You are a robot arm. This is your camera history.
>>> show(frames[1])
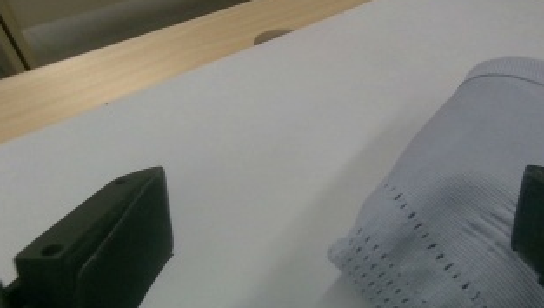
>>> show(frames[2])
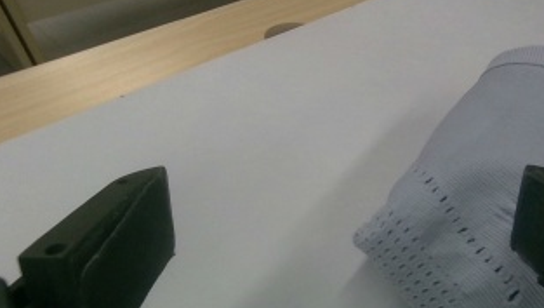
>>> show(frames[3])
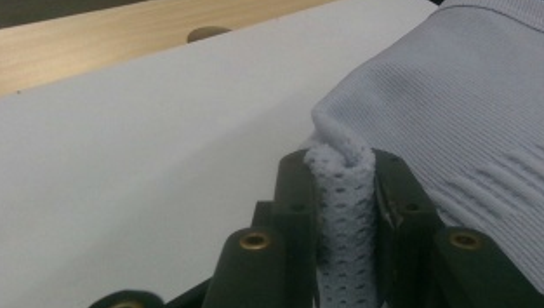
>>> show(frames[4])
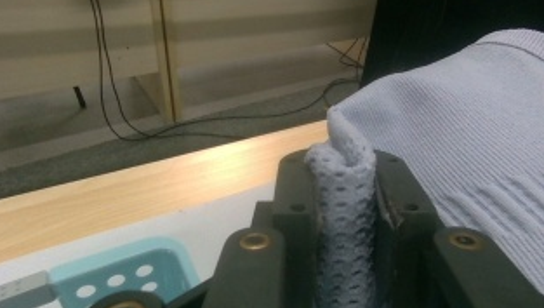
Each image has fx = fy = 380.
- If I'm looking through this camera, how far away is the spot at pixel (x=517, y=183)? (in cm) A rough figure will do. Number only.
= 9
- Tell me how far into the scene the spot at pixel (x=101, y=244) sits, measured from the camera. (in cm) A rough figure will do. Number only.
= 32
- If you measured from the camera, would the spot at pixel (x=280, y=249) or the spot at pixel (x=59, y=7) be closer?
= spot at pixel (x=280, y=249)
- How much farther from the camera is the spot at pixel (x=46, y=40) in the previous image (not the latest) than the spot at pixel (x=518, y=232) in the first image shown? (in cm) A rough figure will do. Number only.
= 20
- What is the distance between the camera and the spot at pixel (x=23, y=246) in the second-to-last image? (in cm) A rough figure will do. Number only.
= 16
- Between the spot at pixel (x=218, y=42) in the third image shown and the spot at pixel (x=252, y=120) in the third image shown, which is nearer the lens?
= spot at pixel (x=252, y=120) in the third image shown
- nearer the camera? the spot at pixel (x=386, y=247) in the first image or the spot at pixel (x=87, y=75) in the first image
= spot at pixel (x=386, y=247) in the first image
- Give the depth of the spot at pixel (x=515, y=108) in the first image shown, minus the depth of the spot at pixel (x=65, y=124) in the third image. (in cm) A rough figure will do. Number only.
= -7
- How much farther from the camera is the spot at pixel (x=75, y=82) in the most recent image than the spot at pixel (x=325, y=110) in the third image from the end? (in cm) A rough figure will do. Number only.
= 106
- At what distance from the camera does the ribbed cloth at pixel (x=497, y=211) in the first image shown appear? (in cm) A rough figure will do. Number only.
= 10
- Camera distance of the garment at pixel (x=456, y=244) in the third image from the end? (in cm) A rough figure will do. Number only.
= 11
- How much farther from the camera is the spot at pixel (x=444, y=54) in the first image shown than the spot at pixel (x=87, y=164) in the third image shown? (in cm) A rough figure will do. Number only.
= 7
